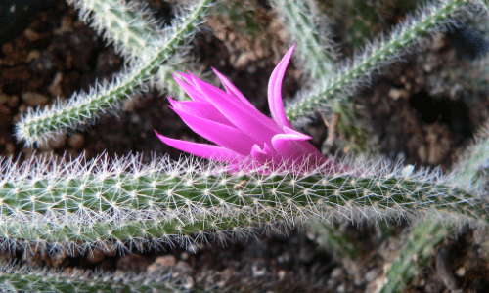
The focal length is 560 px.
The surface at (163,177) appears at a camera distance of 13.8 cm.
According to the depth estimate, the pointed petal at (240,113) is 13.5 cm from the camera.
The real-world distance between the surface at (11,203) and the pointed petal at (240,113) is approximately 6.1 cm.
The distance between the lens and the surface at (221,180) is 13.5 cm.
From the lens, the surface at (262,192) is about 13.6 cm away.
